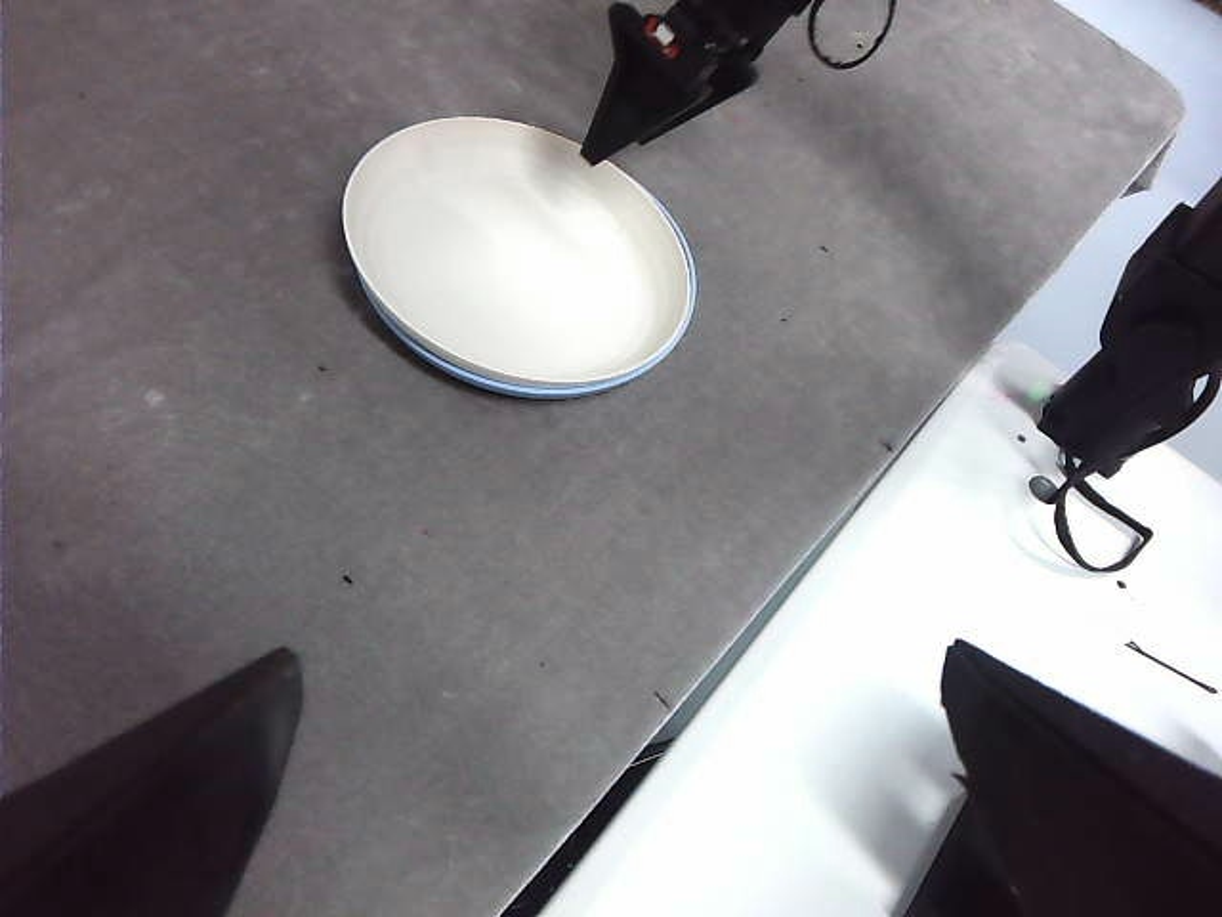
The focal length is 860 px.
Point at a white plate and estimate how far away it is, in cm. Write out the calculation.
Location: (524, 262)
Edge pixels: (352, 177), (677, 340)
Span in pixels = √((677 − 352)² + (340 − 177)²) = 364 px
Physical span ≈ 20.5 cm
Distance from the camera = focal length × physical span / span in pixels = 860 × 20.5 / 364 = 48.4 cm
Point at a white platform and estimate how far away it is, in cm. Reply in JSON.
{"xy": [799, 801], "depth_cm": 40.3}
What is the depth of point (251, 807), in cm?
10.8
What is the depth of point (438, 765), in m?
0.376
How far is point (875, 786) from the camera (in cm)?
41.5
